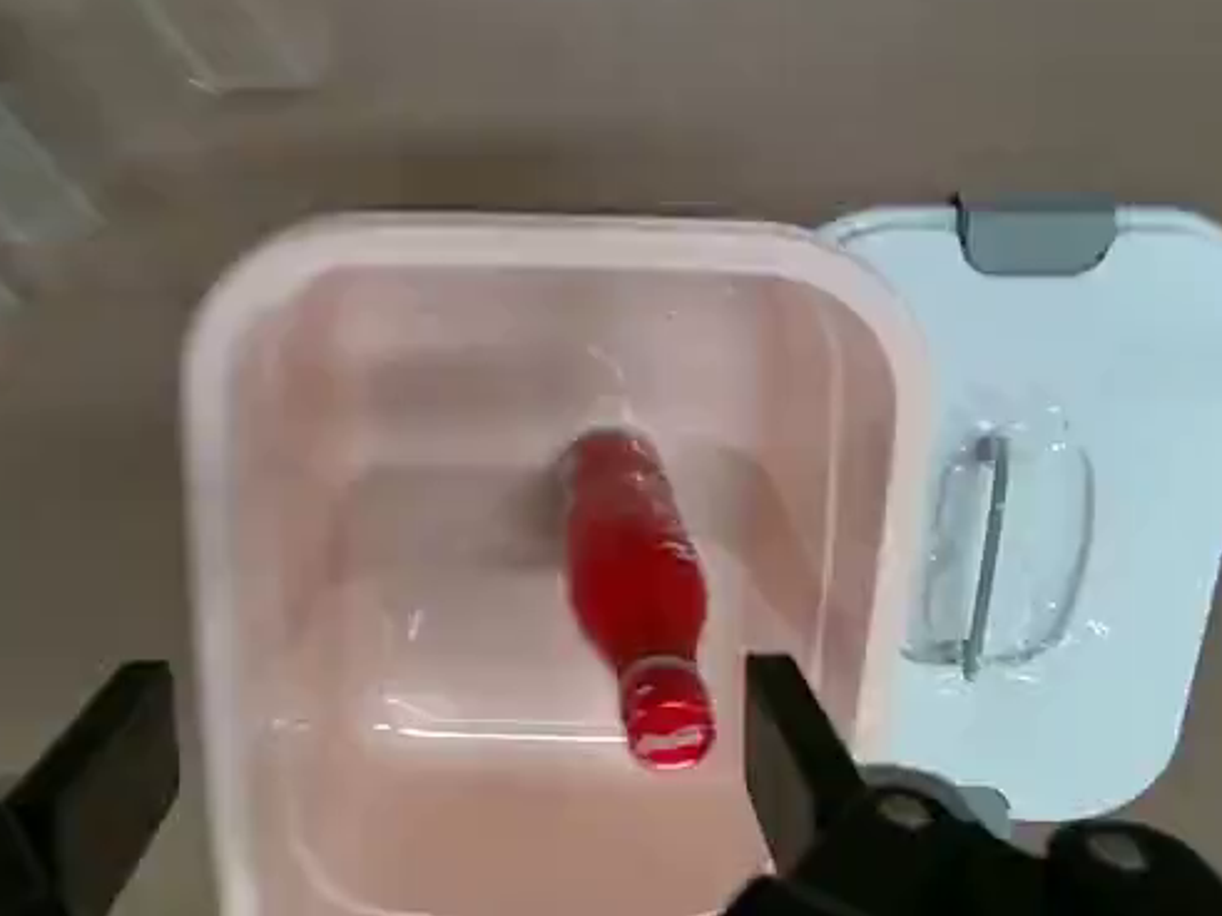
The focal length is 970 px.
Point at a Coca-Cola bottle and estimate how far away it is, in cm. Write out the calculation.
Location: (635, 558)
Edges: (575, 614), (706, 585)
Apparent size = √((706 − 575)² + (614 − 585)²) = 134 px
True size ≈ 4.9 cm
Depth = focal length × true size ÷ apparent size = 970 × 4.9 ÷ 134 = 35.5 cm
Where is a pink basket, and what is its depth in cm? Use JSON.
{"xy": [257, 548], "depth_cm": 34.4}
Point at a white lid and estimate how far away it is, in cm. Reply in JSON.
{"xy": [1054, 723], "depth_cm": 49.2}
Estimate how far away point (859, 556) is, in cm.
33.4
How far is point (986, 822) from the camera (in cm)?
50.8
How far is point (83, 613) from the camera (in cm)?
48.3
